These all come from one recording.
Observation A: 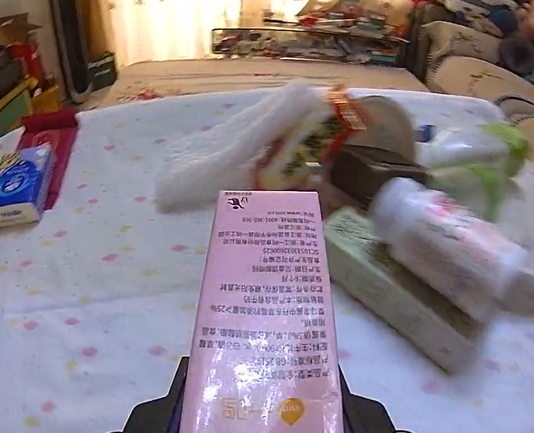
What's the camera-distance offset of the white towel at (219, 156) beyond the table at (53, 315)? 77 millimetres
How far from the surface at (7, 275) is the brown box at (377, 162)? 271 millimetres
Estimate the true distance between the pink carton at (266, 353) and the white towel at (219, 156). 218 millimetres
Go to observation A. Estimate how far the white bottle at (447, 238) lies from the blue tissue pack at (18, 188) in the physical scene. 308 millimetres
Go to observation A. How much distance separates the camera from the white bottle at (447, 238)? 180 millimetres
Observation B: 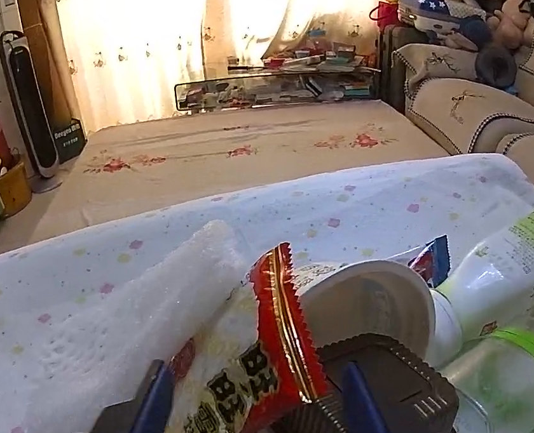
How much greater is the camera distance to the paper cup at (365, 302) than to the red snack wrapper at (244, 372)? 29 millimetres
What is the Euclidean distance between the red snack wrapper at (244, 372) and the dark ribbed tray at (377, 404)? 49 millimetres
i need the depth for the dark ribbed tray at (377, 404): 86 millimetres
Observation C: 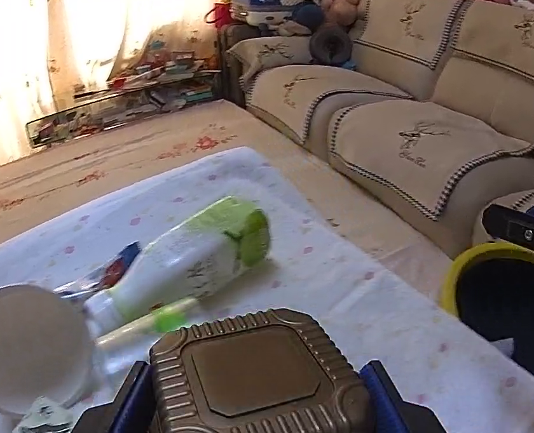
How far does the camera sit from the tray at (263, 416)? 89 millimetres
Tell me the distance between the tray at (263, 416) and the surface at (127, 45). 2791 millimetres
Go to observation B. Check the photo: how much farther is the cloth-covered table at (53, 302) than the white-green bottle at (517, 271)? 47 millimetres
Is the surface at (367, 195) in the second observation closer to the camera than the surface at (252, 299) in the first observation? no
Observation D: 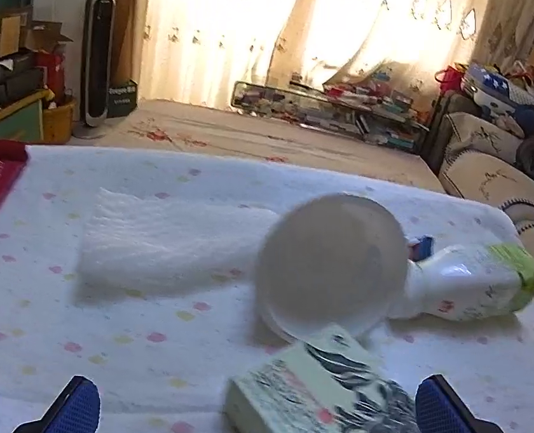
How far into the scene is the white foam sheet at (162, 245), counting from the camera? 252 millimetres
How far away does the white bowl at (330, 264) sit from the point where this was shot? 217 millimetres
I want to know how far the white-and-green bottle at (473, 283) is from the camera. 248 millimetres
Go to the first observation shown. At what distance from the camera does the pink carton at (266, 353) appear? 91 millimetres
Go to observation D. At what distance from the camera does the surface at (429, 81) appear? 2535 millimetres
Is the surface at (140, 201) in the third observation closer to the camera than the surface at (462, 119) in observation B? yes
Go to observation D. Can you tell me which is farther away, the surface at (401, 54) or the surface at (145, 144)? the surface at (401, 54)
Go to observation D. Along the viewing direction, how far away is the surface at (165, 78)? 2621 millimetres
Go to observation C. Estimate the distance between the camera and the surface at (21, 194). 1639 millimetres
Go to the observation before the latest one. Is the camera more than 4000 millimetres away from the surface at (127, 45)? no
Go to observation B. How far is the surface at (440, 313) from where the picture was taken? 178 millimetres
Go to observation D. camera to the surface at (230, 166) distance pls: 357 millimetres
